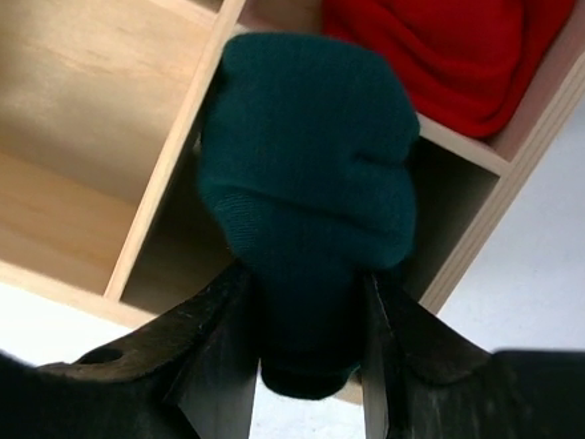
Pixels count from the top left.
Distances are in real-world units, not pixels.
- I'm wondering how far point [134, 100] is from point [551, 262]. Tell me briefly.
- Looks like 16.1 centimetres.
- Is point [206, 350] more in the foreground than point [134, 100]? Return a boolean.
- True
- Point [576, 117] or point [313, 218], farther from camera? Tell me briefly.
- Point [576, 117] is further away.
